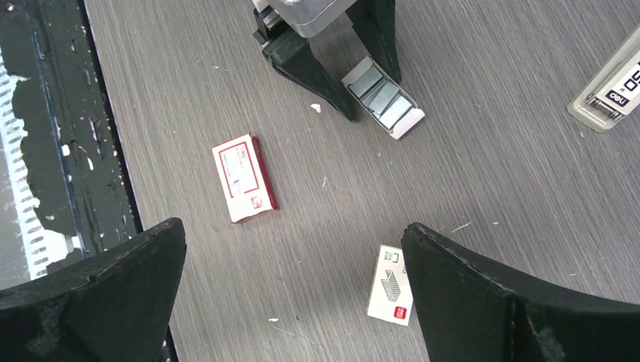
nearer of the surface at <462, 74> and the surface at <50, 345>:
the surface at <50, 345>
range to the surface at <224, 184>:
315 millimetres
farther from lens, the surface at <239, 13> or the surface at <474, 159>:
the surface at <239, 13>
the surface at <480, 280> → the surface at <474, 159> length:
229 millimetres
